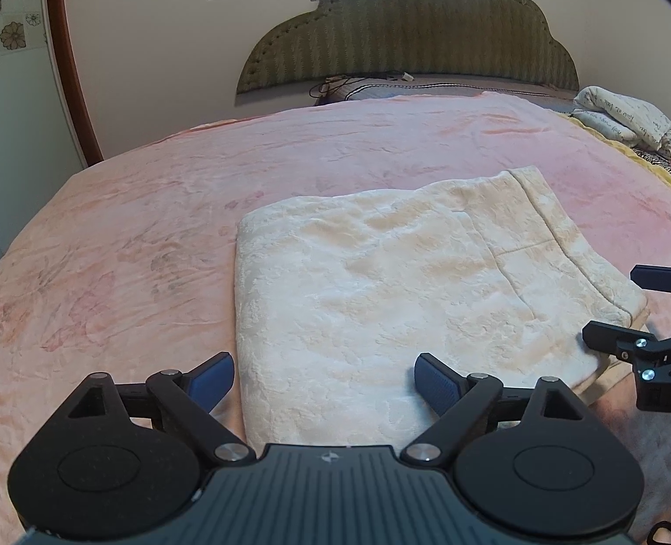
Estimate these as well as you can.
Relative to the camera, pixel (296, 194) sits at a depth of 36 centimetres.
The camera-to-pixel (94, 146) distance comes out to 114 centimetres.
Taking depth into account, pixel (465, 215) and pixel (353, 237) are 9 centimetres apart.
